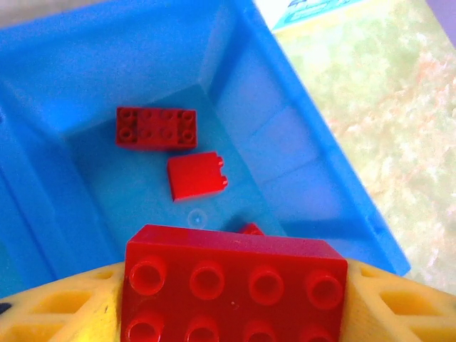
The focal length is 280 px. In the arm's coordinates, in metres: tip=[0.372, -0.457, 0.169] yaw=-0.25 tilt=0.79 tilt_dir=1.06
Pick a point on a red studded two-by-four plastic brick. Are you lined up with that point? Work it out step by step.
Red studded two-by-four plastic brick: at (198, 285)
Going straight down, the gripper lands at: (231, 258)
Error right in the picture ≈ -0.013 m
Error up in the picture ≈ -0.005 m
Picture right, in the arm's axes = (cos(yaw), sin(yaw)) = (cos(-0.25), sin(-0.25)) = (0.969, -0.247)
Picture up, in the arm's axes = (-sin(yaw), cos(yaw)) = (0.247, 0.969)
Move = error right * picture right + error up * picture up = -0.013 * (0.969, -0.247) + (-0.005) * (0.247, 0.969) = (-0.014, -0.002) m
New position = tip + move = (0.372, -0.457) + (-0.014, -0.002) = (0.358, -0.459) m
Length of the move = sqrt((-0.014)^2 + (-0.002)^2) = 0.014 m
Lined up (within 0.02 m)? 0.014 < 0.02, so yes
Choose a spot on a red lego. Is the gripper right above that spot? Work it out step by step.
Red lego: at (144, 128)
Going straight down, the gripper lands at: (231, 258)
Error right in the picture ≈ -0.040 m
Error up in the picture ≈ 0.093 m
Picture right, in the arm's axes = (cos(yaw), sin(yaw)) = (cos(-0.25), sin(-0.25)) = (0.969, -0.247)
Picture up, in the arm's axes = (-sin(yaw), cos(yaw)) = (0.247, 0.969)
Move = error right * picture right + error up * picture up = -0.040 * (0.969, -0.247) + 0.093 * (0.247, 0.969) = (-0.016, 0.100) m
New position = tip + move = (0.372, -0.457) + (-0.016, 0.100) = (0.356, -0.357) m
Length of the move = sqrt((-0.016)^2 + 0.100^2) = 0.101 m
Lined up (within 0.02 m)? 0.101 >= 0.02, so no
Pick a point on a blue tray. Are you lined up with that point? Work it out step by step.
Blue tray: at (206, 68)
Going straight down, the gripper lands at: (231, 258)
Error right in the picture ≈ 0.006 m (as if seen from straight overhead; perspective puts the point's pixel left of the landing spot)
Error up in the picture ≈ 0.144 m
Picture right, in the arm's axes = (cos(yaw), sin(yaw)) = (cos(-0.25), sin(-0.25)) = (0.969, -0.247)
Picture up, in the arm's axes = (-sin(yaw), cos(yaw)) = (0.247, 0.969)
Move = error right * picture right + error up * picture up = 0.006 * (0.969, -0.247) + 0.144 * (0.247, 0.969) = (0.041, 0.138) m
New position = tip + move = (0.372, -0.457) + (0.041, 0.138) = (0.413, -0.319) m
Length of the move = sqrt(0.041^2 + 0.138^2) = 0.144 m
Lined up (within 0.02 m)? 0.144 >= 0.02, so no
